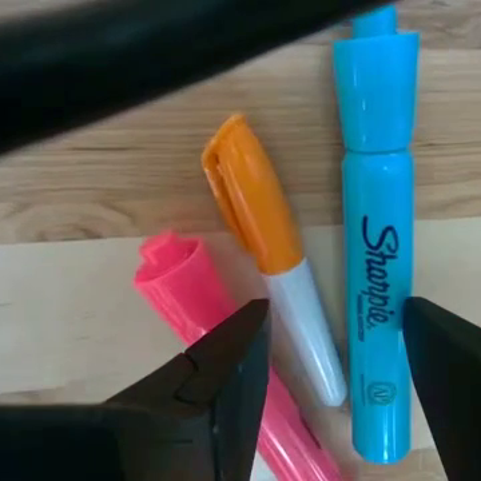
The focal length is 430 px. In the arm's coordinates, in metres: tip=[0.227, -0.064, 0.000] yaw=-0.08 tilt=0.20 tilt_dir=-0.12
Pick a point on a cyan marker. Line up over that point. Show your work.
Cyan marker: pixel (373, 294)
Going straight down, the gripper lands at: (332, 303)
Error right in the image: about 0.008 m
Error up in the image: about 0.006 m
Image right, in the arm's axes = (cos(yaw), sin(yaw)) = (cos(-0.08), sin(-0.08)) = (0.997, -0.080)
Image up, in the arm's axes = (-sin(yaw), cos(yaw)) = (0.080, 0.997)
Move = error right * image right + error up * image up = 0.008 * (0.997, -0.080) + 0.006 * (0.080, 0.997) = (0.008, 0.005) m
Target = tip + move = (0.227, -0.064) + (0.008, 0.005) = (0.235, -0.059) m
Distance to move = sqrt(0.008^2 + 0.005^2) = 0.009 m
Already lined up (within 0.02 m)? 0.009 < 0.02, so yes
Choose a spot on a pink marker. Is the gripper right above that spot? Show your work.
Pink marker: pixel (186, 301)
Going straight down, the gripper lands at: (332, 303)
Error right in the image: about -0.039 m
Error up in the image: about 0.006 m
Image right, in the arm's axes = (cos(yaw), sin(yaw)) = (cos(-0.08), sin(-0.08)) = (0.997, -0.080)
Image up, in the arm's axes = (-sin(yaw), cos(yaw)) = (0.080, 0.997)
Move = error right * image right + error up * image up = -0.039 * (0.997, -0.080) + 0.006 * (0.080, 0.997) = (-0.038, 0.009) m
Target = tip + move = (0.227, -0.064) + (-0.038, 0.009) = (0.189, -0.055) m
Distance to move = sqrt((-0.038)^2 + 0.009^2) = 0.039 m
Lined up (within 0.02 m)? 0.039 >= 0.02, so no
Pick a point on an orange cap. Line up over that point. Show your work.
Orange cap: pixel (273, 267)
Going straight down, the gripper lands at: (332, 303)
Error right in the image: about -0.017 m
Error up in the image: about 0.014 m
Image right, in the arm's axes = (cos(yaw), sin(yaw)) = (cos(-0.08), sin(-0.08)) = (0.997, -0.080)
Image up, in the arm's axes = (-sin(yaw), cos(yaw)) = (0.080, 0.997)
Move = error right * image right + error up * image up = -0.017 * (0.997, -0.080) + 0.014 * (0.080, 0.997) = (-0.016, 0.015) m
Target = tip + move = (0.227, -0.064) + (-0.016, 0.015) = (0.211, -0.049) m
Distance to move = sqrt((-0.016)^2 + 0.015^2) = 0.022 m
Already lined up (within 0.02 m)? 0.022 >= 0.02, so no
